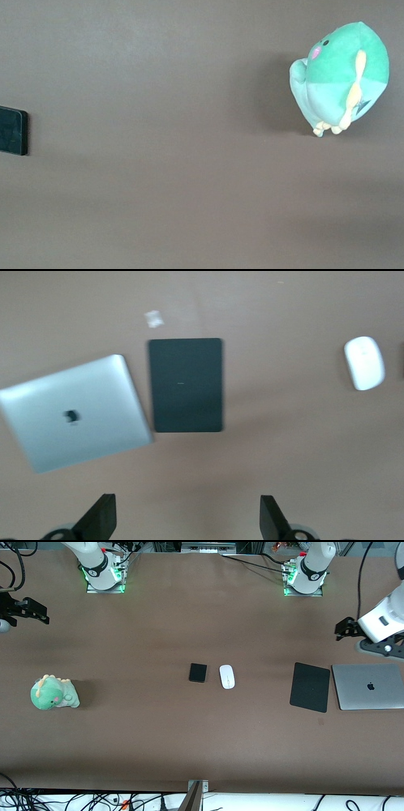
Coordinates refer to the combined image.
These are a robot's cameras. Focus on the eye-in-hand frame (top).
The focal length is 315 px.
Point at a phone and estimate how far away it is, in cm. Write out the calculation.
Location: (6, 129)
Edge pixels: (5, 107), (5, 151)
Span in pixels = 151 − 107 = 44 px
Actual span ≈ 8.3 cm
Depth = focal length × actual span / span in pixels = 315 × 8.3 / 44 = 59.4 cm
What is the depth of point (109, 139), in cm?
58.7
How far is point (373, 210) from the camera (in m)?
0.599
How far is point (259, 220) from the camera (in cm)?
61.3
